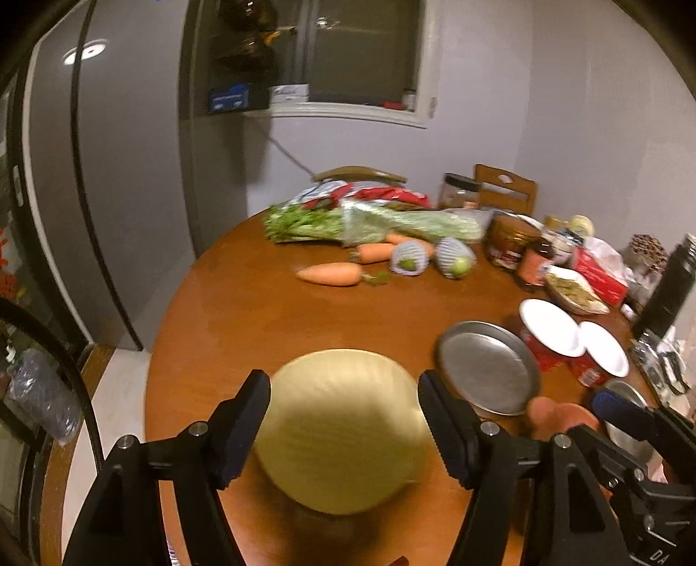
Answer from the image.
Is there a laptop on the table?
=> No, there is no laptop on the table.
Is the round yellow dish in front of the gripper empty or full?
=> It looks empty.
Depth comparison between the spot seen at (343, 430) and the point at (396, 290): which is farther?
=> The point at (396, 290)
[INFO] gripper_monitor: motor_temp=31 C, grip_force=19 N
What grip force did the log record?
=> 19 N
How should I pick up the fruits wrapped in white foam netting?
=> Grip each one gently around its middle so the fruit isn't bruised.
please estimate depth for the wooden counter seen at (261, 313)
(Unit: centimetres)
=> 32.6 centimetres
